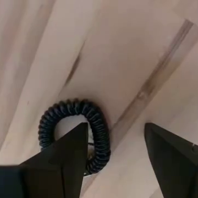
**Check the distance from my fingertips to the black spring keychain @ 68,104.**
3.4 cm

